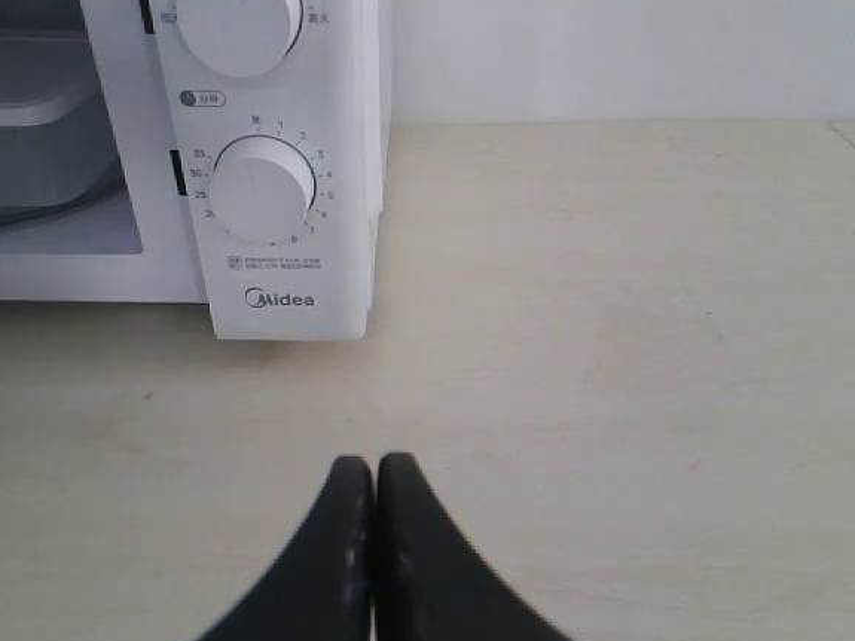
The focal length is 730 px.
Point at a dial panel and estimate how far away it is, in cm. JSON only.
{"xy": [266, 192], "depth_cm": 31.9}
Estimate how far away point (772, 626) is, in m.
0.28
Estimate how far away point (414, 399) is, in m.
0.38
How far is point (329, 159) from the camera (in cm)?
32.3
